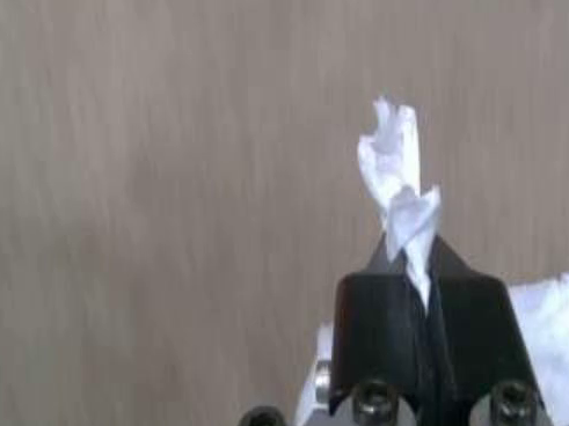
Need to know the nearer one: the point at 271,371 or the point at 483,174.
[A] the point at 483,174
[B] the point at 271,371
B
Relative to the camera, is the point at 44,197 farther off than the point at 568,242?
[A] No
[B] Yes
B
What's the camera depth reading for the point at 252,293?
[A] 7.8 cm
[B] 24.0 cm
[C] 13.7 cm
B
